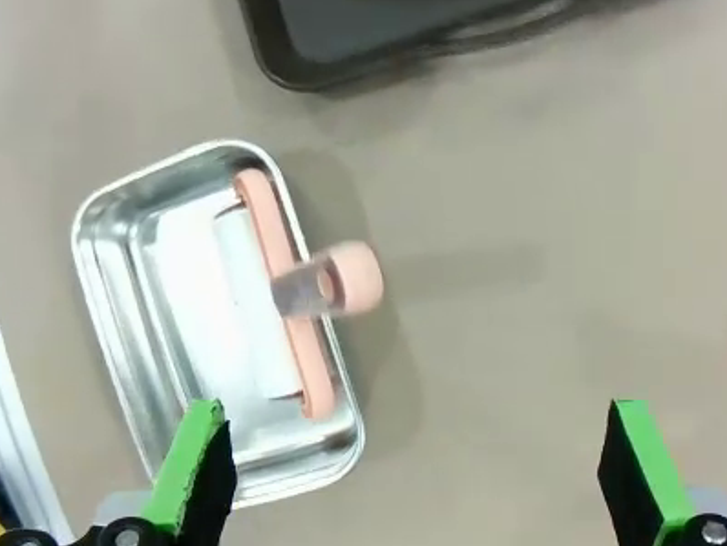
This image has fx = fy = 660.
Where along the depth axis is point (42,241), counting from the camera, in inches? About 16.2 in.
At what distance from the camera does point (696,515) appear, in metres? It's roughly 0.094 m from the lens.
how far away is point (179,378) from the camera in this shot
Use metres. I'd say 0.395 m.
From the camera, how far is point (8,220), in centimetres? I'd estimate 41.6 cm.
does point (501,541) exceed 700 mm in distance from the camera No.
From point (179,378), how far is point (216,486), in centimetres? Roughly 28.0 cm.
